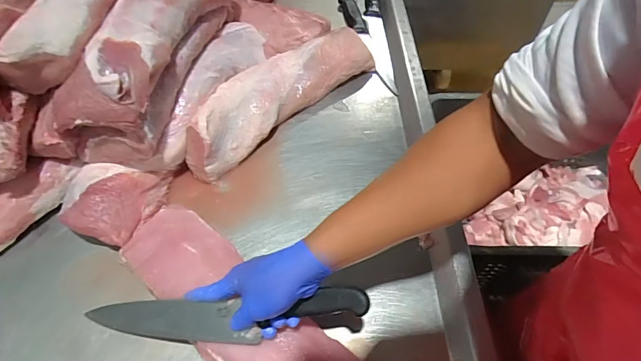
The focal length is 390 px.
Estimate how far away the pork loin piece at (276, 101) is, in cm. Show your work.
Edge pixels: (185, 157), (358, 35)
Physical size ≈ 37.1 cm
Size in pixels = √((358 - 185)² + (157 - 35)²) = 212 px
Distance = focal length × physical size / size in pixels = 390 × 37.1 / 212 = 68.2 cm
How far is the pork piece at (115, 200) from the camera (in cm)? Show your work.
Edge pixels: (63, 202), (166, 202)
Physical size ≈ 15.2 cm
Size in pixels = 166 - 63 = 103 px
Distance = focal length × physical size / size in pixels = 390 × 15.2 / 103 = 57.6 cm
